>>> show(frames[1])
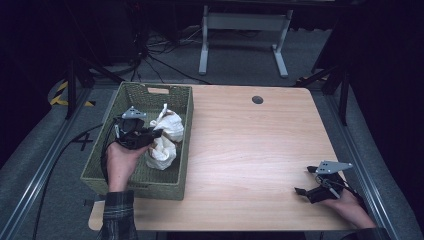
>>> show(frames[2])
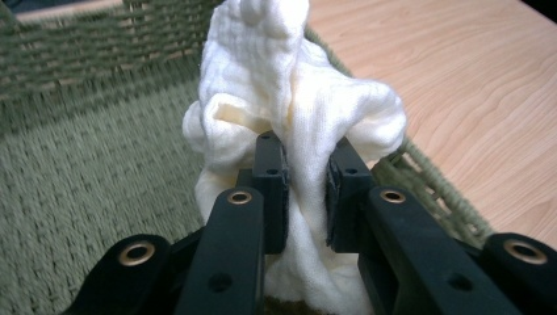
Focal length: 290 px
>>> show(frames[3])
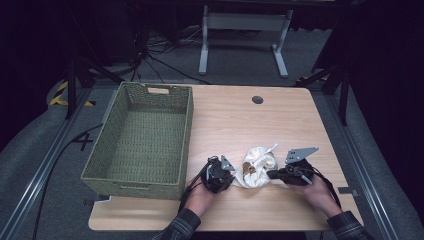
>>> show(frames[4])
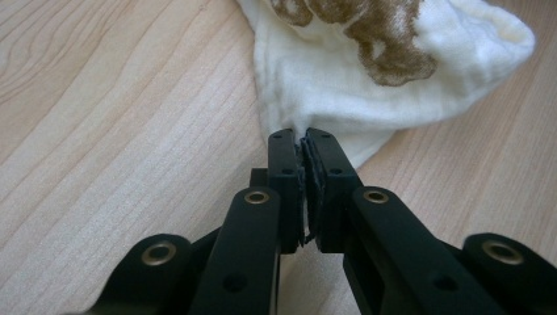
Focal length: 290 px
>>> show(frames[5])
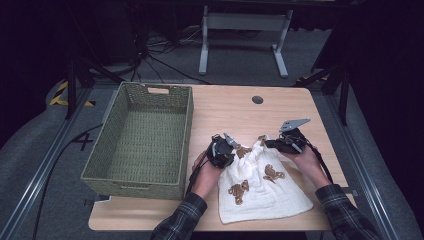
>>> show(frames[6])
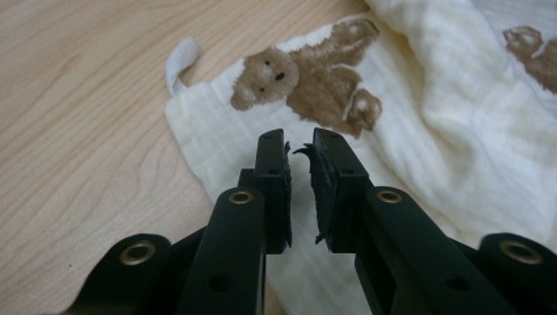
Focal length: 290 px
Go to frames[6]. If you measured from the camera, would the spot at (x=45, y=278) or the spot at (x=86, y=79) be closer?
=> spot at (x=45, y=278)
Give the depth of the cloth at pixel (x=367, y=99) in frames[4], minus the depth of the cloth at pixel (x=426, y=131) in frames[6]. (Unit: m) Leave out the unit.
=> -0.025
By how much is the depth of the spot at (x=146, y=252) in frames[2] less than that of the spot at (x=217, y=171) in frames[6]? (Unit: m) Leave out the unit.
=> 0.061
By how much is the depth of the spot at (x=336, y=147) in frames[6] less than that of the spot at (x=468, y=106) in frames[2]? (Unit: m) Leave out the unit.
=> 0.254
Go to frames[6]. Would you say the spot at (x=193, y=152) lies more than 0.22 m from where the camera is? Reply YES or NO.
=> NO
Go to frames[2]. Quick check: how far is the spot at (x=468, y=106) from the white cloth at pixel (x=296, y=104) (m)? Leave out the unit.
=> 0.333
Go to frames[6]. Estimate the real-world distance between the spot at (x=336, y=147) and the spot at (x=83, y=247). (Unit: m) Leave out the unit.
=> 0.103
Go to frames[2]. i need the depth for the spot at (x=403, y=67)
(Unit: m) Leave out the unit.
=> 0.364
